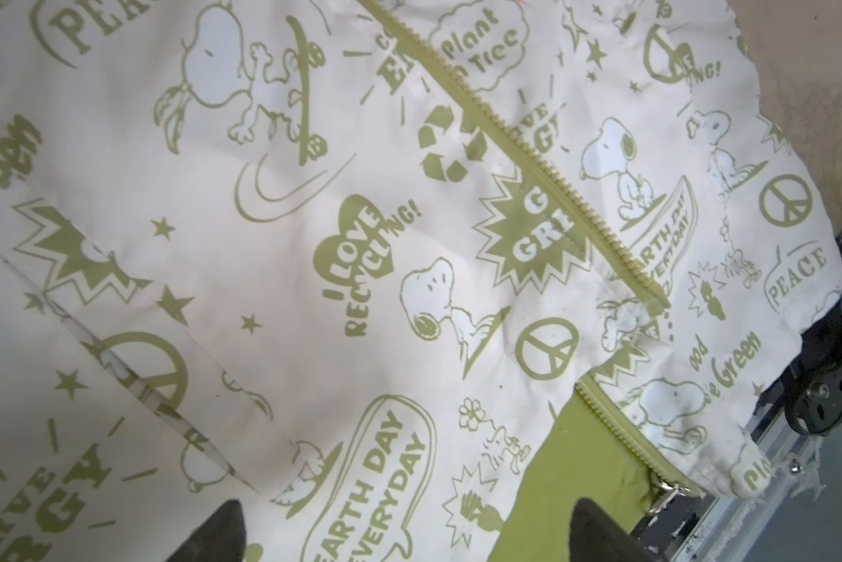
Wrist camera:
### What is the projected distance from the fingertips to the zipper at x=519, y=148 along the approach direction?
About 0.12 metres.

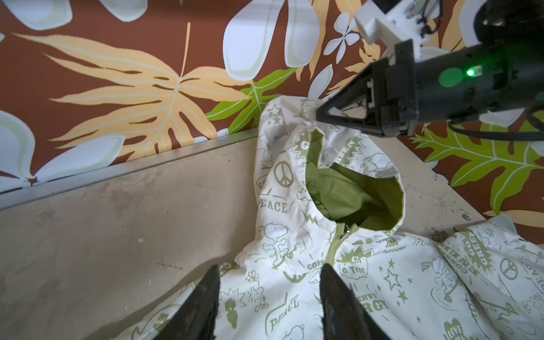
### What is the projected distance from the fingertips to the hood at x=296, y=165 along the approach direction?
About 0.14 metres.

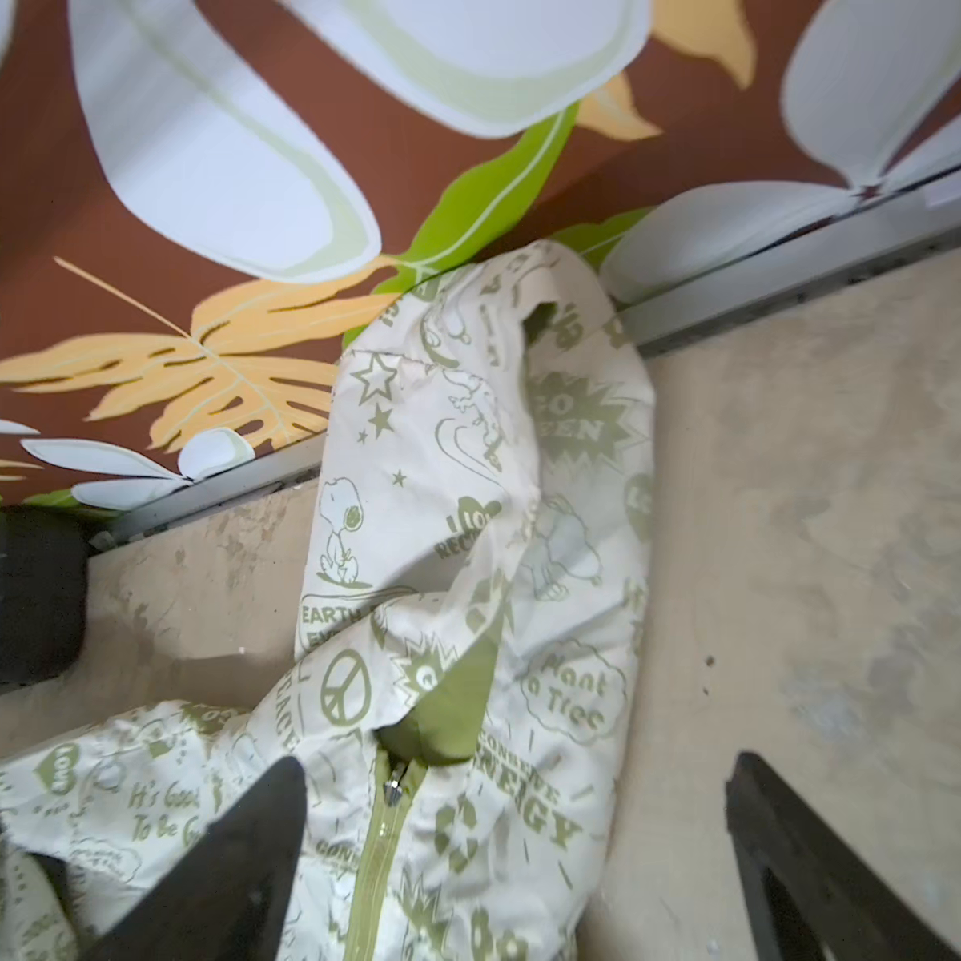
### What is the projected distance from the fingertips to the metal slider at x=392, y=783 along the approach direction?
About 0.11 metres.

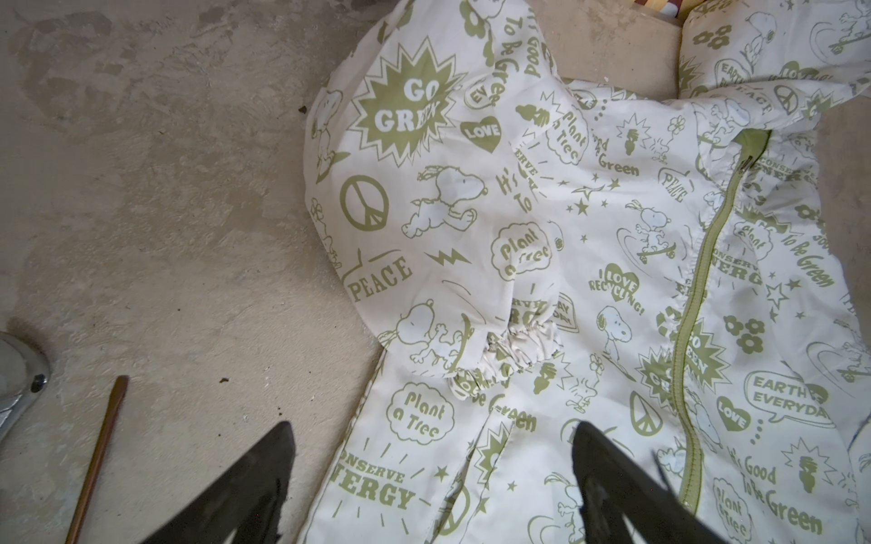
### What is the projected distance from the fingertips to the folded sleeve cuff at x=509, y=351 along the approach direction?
About 0.09 metres.

